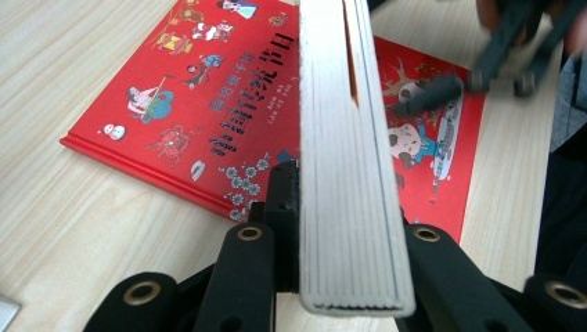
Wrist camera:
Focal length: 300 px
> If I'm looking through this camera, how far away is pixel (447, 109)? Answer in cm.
21.4 centimeters.
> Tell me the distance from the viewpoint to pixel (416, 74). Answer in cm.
22.4 centimeters.
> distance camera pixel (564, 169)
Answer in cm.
32.5 centimeters.
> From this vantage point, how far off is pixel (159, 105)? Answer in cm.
19.7 centimeters.
